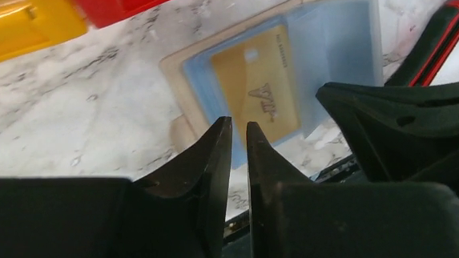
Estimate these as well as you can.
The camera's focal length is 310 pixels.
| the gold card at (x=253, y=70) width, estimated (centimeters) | 5 |
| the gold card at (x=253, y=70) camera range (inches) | 8 |
